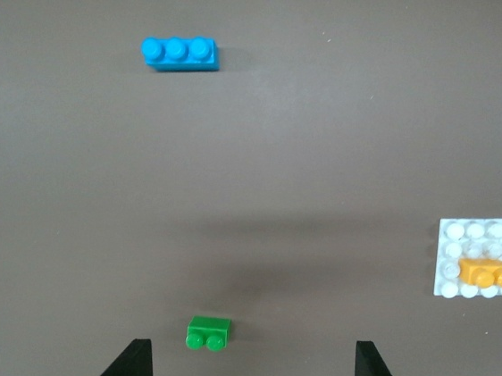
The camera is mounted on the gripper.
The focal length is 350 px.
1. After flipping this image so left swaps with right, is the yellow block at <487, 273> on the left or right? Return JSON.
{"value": "left"}
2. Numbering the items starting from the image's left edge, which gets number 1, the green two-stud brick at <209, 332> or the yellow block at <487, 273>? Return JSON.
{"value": "the green two-stud brick"}
